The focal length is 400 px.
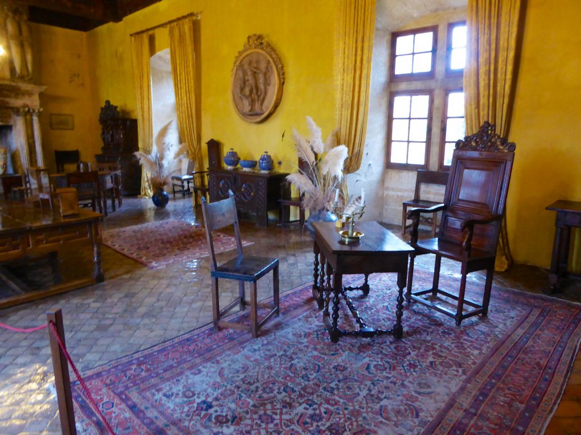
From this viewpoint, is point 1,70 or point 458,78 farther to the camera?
point 1,70

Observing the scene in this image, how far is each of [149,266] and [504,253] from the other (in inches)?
153

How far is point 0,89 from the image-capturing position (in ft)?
28.5

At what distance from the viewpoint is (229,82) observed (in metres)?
7.02

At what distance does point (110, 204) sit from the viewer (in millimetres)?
8008

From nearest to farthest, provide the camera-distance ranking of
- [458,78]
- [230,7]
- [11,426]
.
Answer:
[11,426], [458,78], [230,7]

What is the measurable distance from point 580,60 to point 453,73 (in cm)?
173

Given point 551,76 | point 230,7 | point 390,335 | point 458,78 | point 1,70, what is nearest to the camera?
point 390,335

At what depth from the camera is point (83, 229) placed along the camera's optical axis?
362cm

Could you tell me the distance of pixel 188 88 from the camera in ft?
24.9

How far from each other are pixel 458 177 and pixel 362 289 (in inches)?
52.1

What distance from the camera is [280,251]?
4.83 m

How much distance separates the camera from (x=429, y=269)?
170 inches

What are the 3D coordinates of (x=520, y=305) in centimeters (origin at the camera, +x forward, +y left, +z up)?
(334, -194, -75)

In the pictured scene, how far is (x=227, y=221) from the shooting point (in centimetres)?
299

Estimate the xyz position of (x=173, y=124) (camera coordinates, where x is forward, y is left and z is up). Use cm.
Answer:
(955, 281, 224)

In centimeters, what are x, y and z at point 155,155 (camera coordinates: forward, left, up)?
(860, 294, 135)

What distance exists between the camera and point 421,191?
597 cm

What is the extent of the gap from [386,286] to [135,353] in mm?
2277

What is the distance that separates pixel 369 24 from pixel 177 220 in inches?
162

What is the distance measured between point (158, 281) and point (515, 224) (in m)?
3.92

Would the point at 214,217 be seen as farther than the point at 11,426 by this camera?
Yes

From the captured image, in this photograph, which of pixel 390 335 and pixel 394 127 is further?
pixel 394 127
